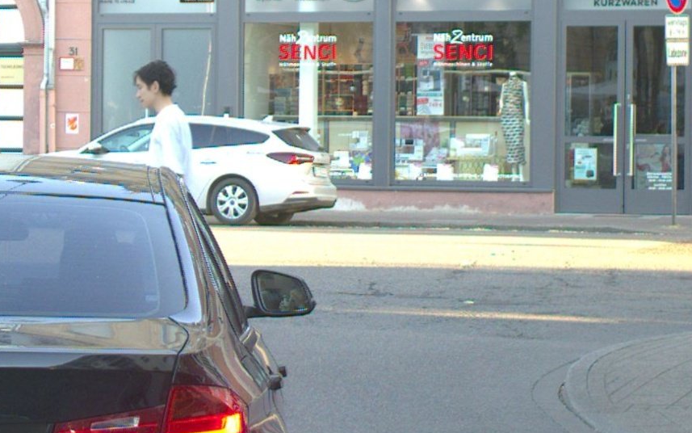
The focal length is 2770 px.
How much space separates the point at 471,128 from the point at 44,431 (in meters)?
36.1

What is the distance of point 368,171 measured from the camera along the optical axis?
135ft

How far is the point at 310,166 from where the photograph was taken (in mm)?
36631

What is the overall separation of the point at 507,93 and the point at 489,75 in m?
0.40

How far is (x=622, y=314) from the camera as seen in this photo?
69.4 feet

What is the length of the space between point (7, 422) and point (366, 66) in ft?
126

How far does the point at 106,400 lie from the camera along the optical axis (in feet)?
19.0

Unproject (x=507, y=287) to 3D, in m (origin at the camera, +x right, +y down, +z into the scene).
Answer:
(1.34, 0.59, 23.18)

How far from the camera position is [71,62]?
42.3 m

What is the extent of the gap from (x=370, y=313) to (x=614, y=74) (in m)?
20.9

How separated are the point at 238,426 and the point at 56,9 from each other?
36.8m

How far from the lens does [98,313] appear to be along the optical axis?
6.37 metres

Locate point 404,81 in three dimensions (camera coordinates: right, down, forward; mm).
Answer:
(854, -1963, 40645)

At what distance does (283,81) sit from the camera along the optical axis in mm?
42957

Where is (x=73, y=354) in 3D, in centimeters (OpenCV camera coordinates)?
(-58, 29, 593)

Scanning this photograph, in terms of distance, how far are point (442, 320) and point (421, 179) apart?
20172 mm

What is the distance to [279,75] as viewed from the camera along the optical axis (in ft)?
140

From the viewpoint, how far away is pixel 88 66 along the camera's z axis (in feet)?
139

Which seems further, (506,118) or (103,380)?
(506,118)
